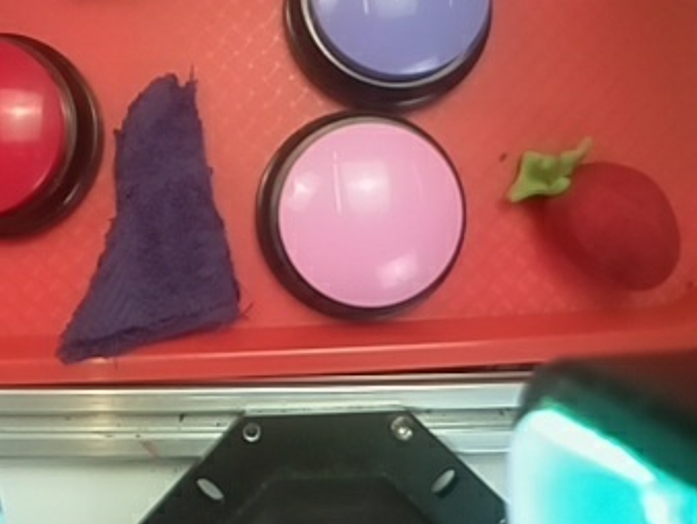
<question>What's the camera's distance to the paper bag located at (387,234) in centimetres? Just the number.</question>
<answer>No paper bag in view.</answer>
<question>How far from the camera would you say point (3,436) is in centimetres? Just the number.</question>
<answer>28</answer>
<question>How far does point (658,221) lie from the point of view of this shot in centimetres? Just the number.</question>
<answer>28</answer>
